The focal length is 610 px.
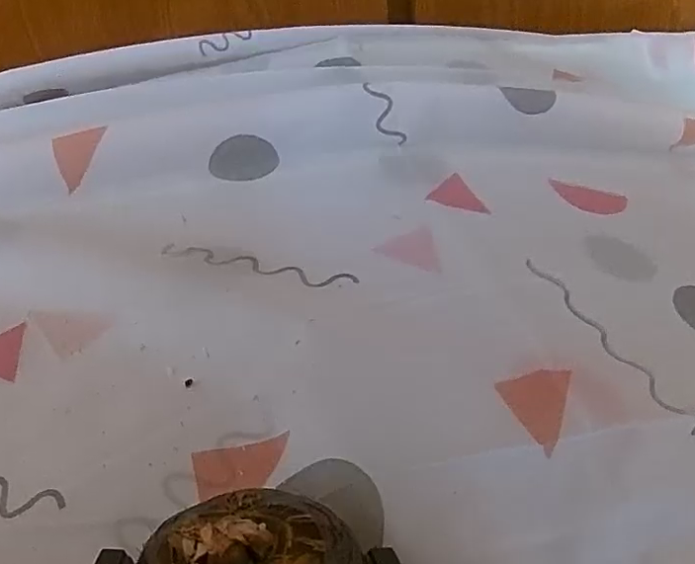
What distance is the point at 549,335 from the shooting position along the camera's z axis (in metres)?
0.177

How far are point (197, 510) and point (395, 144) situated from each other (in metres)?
0.191

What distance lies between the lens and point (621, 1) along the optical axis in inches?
15.46

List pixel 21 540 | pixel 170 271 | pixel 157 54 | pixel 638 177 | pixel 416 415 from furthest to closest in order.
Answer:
pixel 157 54 > pixel 638 177 > pixel 170 271 > pixel 416 415 > pixel 21 540

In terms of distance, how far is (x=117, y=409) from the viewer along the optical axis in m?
0.149

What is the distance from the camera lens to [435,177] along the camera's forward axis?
248 mm

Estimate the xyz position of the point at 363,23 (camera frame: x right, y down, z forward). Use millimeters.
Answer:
(16, -174, 383)

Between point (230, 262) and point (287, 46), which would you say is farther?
point (287, 46)

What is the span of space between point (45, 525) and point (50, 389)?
4.7 cm

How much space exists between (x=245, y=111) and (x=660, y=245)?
17.8 cm

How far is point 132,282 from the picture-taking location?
0.633ft

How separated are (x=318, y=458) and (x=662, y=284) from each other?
0.478 ft

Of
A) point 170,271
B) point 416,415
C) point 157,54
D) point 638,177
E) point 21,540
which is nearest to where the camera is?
point 21,540

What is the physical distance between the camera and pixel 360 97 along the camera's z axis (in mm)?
255

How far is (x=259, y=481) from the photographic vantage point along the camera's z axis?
0.132m

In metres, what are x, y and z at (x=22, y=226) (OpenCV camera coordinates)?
(-0.128, -0.027, 0.220)

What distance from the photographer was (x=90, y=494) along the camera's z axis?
0.415 feet

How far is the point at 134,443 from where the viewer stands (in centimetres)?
13.9

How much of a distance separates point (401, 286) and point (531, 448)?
0.070 meters

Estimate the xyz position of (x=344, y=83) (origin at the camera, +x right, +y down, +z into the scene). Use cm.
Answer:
(0.1, -8.7, 25.7)

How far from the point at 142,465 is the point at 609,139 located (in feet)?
0.832

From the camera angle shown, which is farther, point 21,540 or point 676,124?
point 676,124

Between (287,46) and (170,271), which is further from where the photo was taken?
(287,46)
